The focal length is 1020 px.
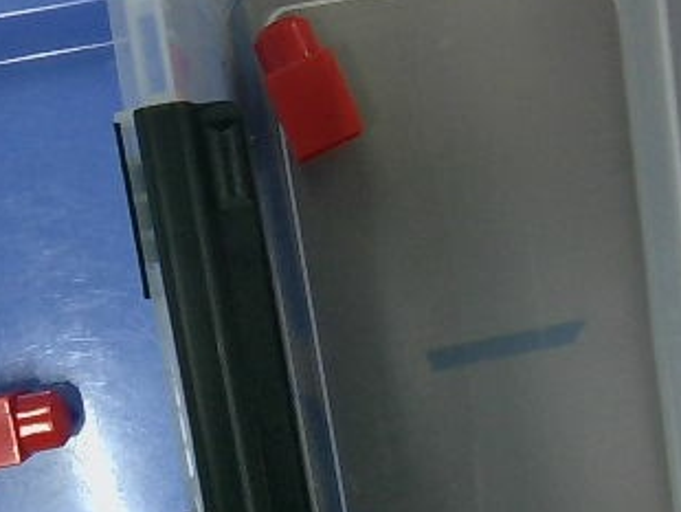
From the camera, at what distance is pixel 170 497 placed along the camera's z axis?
46.8 cm

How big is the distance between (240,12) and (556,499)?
0.869 ft

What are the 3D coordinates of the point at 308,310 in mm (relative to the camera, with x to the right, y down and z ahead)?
(-15, 25, 465)

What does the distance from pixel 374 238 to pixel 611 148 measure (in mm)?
113

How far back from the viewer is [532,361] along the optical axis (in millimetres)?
470

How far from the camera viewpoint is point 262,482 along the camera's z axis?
0.30m

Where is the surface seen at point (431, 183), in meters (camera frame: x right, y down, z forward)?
(0.041, -0.032, 0.468)

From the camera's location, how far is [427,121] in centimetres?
46.8

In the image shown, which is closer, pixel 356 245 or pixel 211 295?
pixel 211 295

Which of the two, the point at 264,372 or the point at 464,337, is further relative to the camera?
the point at 464,337

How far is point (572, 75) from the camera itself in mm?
471

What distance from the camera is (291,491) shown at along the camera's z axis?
30.3 centimetres

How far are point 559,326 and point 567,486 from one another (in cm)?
7.5

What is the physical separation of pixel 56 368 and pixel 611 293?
25.8cm

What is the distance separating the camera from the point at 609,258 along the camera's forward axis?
0.47 m

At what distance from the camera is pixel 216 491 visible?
29.3 cm

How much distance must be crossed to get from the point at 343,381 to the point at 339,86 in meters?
0.13

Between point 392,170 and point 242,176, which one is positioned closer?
point 242,176

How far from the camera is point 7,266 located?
0.46m

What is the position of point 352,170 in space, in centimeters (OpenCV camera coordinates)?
(0.5, -3.8, 46.6)

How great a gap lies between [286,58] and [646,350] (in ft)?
0.69
